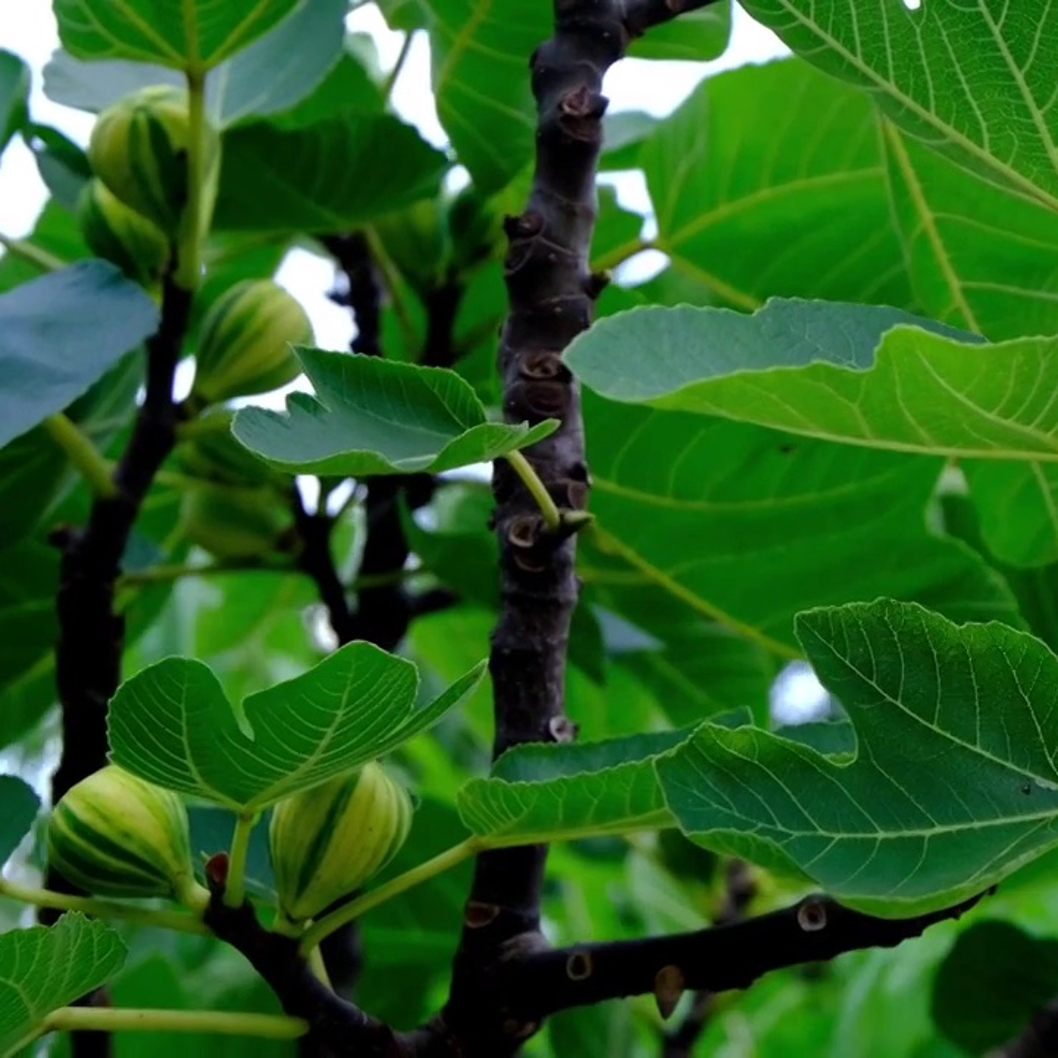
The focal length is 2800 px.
Q1. Not the pixel distance, the real one: how far is the tree branch located at (701, 955) from the large green leaf located at (855, 376) (millimetres)? Leave out the unit.
A1. 173

Q2. Depth to the tree branch located at (701, 955), please. Answer in millimetres. Leave out the unit.
A2. 755

Q3. Find the depth of the point at (1002, 688). Answer in millimetres. Leave out the unit.
A3. 706

Q4. What is the distance between the camera and the large green leaf located at (855, 376) (millimetres)? Leave out the unit.
A4. 685

Q5. What's the depth to the point at (163, 860) (millimetres)? Leave out the unit.
A5. 748

